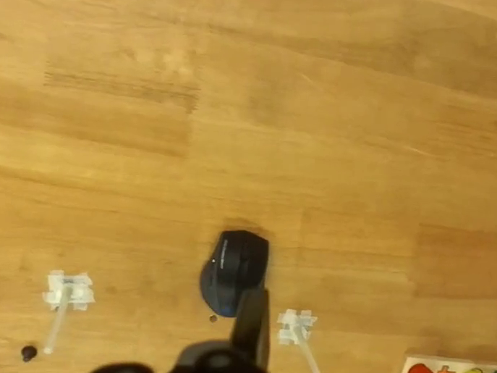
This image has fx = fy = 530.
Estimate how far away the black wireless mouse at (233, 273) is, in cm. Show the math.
True size ≈ 9.8 cm
Edge pixels: (214, 311), (255, 234)
Size in pixels = √((255 - 214)² + (311 - 234)²) = 87 px
Distance = focal length · true size / size in pixels = 530 · 9.8 / 87 = 59.7 cm
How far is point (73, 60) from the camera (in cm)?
47.5
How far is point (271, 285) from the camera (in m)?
0.609
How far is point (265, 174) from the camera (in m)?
0.558
